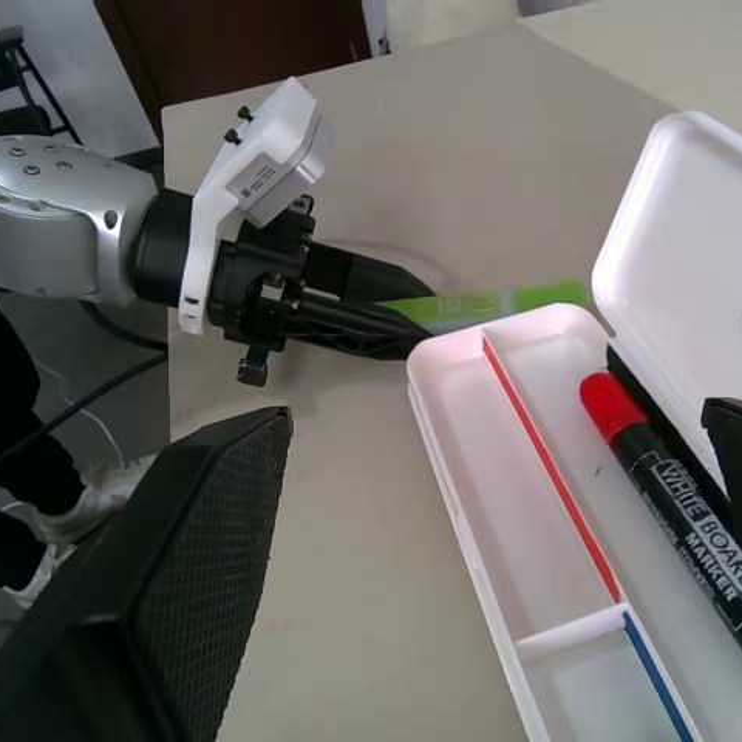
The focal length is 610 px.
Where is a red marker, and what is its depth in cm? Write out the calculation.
Location: (705, 547)
Edge pixels: (677, 550), (719, 523)
Span in pixels = sqrt((719 - 677)^2 + (550 - 523)^2) = 50 px
True span: about 1.6 cm
Distance from the camera = focal length * true span / span in pixels = 610 * 1.6 / 50 = 19.5 cm
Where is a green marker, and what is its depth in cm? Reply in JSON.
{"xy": [441, 316], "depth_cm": 30.0}
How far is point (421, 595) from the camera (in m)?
0.208
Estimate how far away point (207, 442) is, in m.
0.078
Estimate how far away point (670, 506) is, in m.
0.202
